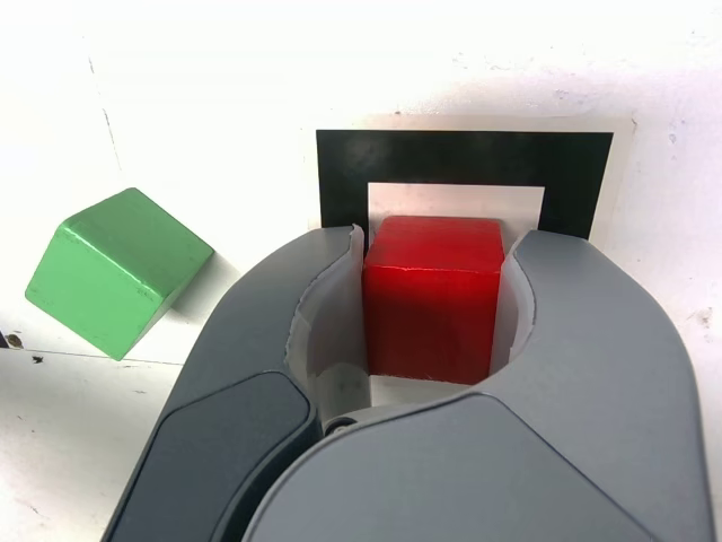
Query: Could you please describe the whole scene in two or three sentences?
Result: A grey gripper reaches over a white, slightly marked surface, with a red cube between its two curved fingers. Behind the cube is a black, frame-like outline, partly hidden by the gripper. A green cube sits at an angle off to the left.
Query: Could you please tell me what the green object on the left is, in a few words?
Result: A green cube
Query: Report the depth value at the spot at column 609, row 168. Answer in metres. Round it. Leave out the unit.
Result: 0.15
Query: At what distance from the camera does the spot at column 337, row 134 appear? Answer in metres. Round it. Leave out the unit.
Result: 0.15
Query: Depth to the small matte red cube at column 432, row 295, please. Answer in metres. Round it. Leave out the unit.
Result: 0.12
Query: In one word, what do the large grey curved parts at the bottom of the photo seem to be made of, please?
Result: Plastic
Query: For this image, determine the depth of the spot at column 210, row 263. Answer in metres. Round it. Leave out the unit.
Result: 0.18
